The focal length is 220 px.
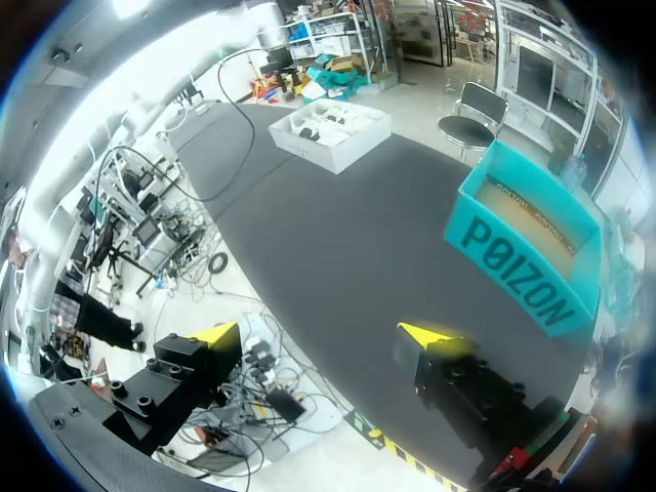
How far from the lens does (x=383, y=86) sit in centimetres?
256.5

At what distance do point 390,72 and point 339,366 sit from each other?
397.8 cm

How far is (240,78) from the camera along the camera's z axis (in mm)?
3424

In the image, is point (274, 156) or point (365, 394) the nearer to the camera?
point (365, 394)

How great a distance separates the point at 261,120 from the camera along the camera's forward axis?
1068 millimetres

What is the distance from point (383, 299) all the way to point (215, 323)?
1.351 metres

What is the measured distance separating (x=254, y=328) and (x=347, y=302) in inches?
37.18

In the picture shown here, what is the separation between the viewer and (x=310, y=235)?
1.822ft

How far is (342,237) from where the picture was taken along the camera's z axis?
527mm

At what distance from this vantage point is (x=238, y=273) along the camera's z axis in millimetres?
1529

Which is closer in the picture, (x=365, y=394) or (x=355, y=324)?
(x=365, y=394)

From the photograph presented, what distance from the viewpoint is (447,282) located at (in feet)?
1.323

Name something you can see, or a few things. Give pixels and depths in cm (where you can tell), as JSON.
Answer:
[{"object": "white shoebox", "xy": [328, 128], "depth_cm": 68.1}, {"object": "teal box", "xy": [523, 257]}]

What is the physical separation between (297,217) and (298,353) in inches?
30.18

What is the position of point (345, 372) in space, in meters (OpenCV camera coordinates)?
(0.048, 0.241, 0.370)

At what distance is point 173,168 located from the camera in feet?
9.457

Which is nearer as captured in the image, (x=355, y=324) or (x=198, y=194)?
(x=355, y=324)

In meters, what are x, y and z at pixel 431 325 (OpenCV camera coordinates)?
(0.218, 0.153, 0.371)
